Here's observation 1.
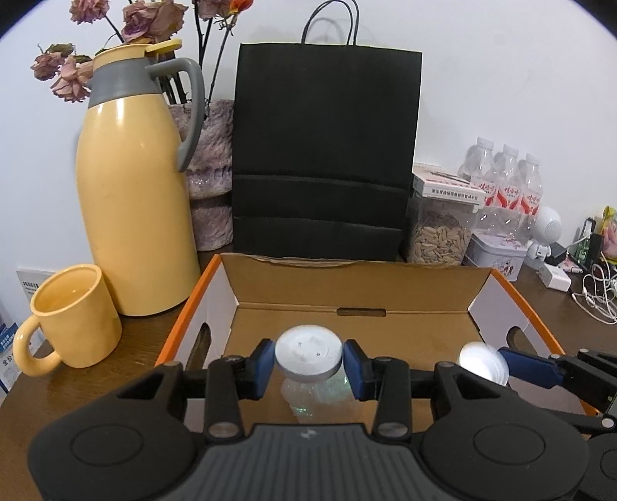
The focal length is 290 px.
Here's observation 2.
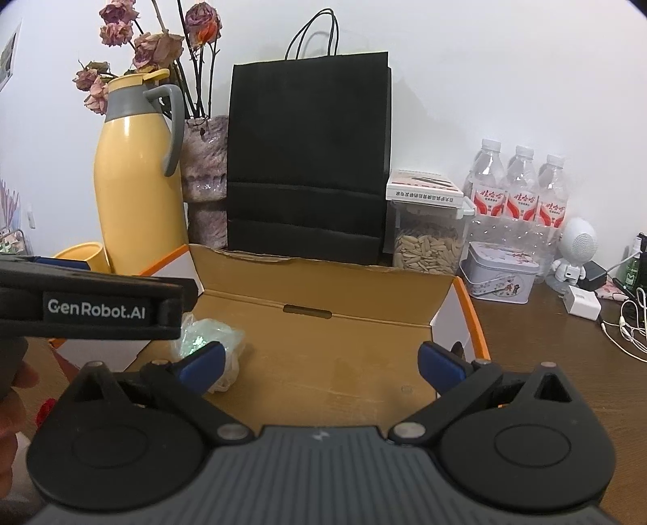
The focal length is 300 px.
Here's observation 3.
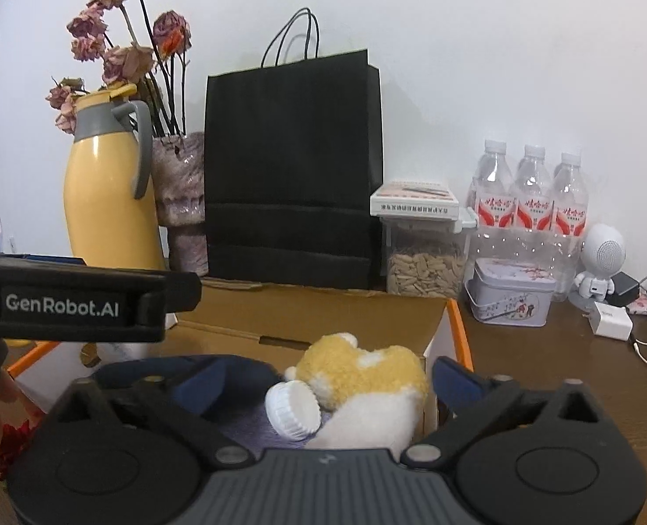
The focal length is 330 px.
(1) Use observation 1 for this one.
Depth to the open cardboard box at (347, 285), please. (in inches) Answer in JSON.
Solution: {"answer_in": 12.5}
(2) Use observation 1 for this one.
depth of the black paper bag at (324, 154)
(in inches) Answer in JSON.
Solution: {"answer_in": 14.4}
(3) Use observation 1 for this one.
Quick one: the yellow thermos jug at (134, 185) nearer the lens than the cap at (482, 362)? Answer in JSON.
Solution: {"answer": false}
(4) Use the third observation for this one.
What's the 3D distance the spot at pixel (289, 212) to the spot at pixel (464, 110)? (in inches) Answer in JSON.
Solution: {"answer_in": 11.9}
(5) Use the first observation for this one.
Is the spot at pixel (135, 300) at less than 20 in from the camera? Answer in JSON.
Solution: {"answer": true}
